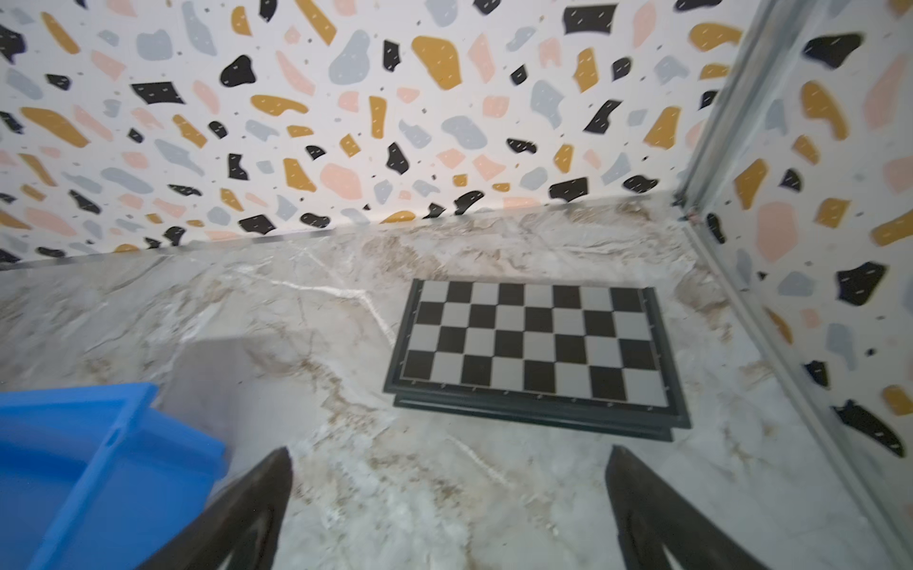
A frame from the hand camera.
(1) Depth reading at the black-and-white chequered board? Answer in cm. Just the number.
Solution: 29.0
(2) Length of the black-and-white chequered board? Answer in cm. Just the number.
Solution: 24.2
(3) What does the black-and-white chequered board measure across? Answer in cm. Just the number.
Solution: 12.2
